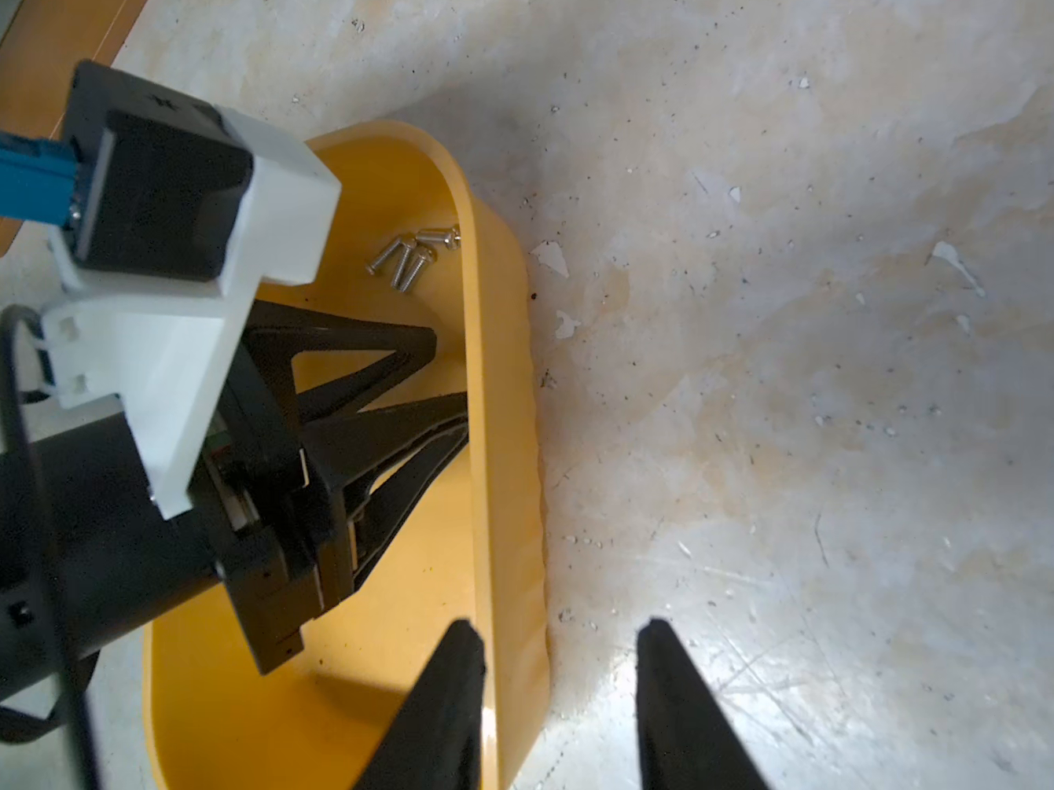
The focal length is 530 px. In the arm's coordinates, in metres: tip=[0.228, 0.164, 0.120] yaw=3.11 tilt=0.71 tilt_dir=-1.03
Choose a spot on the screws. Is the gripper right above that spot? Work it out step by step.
Screws: at (419, 254)
Going straight down, the gripper lands at: (659, 535)
Gap right in the image: about -0.108 m
Gap up in the image: about 0.111 m
Image right, in the arm's axes = (cos(yaw), sin(yaw)) = (cos(3.11), sin(3.11)) = (-1.000, 0.032)
Image up, in the arm's axes = (-sin(yaw), cos(yaw)) = (-0.032, -1.000)
Move = gap right * image right + gap up * image up = -0.108 * (-1.000, 0.032) + 0.111 * (-0.032, -1.000) = (0.104, -0.114) m
New position = tip + move = (0.228, 0.164) + (0.104, -0.114) = (0.332, 0.050) m
Distance to move = sqrt(0.104^2 + (-0.114)^2) = 0.154 m
Lined up (within 0.02 m)? 0.154 >= 0.02, so no
